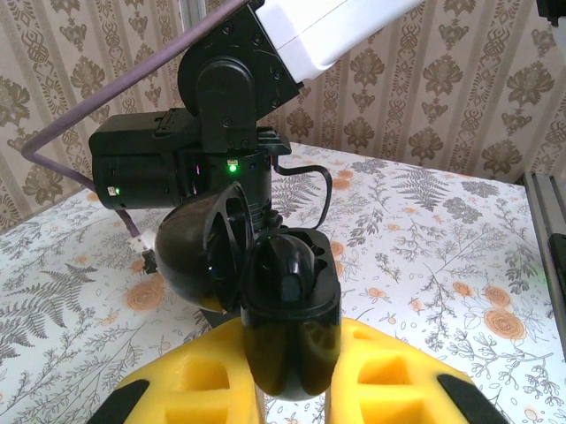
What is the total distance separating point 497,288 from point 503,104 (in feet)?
1.236

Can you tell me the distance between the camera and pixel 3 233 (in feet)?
1.730

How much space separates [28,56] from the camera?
1.663 feet

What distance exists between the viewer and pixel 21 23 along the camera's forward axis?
48.9 cm

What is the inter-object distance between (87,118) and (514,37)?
0.744 metres

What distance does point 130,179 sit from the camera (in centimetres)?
24.5

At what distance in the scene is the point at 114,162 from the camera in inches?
9.57

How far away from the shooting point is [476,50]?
0.591 meters

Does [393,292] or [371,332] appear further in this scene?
[393,292]

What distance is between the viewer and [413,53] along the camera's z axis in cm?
63.3

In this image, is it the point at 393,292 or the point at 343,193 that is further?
the point at 343,193

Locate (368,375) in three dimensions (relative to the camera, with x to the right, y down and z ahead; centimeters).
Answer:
(1.6, 3.3, 6.9)

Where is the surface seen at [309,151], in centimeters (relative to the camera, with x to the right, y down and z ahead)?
(5.0, -12.9, 72.8)

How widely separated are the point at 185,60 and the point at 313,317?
0.186m

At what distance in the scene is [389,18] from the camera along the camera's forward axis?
207 millimetres

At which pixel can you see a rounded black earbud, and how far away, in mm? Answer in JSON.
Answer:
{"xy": [287, 278], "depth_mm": 61}

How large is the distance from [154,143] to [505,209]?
544 mm

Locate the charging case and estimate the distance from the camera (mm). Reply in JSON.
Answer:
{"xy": [287, 327], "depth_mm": 60}
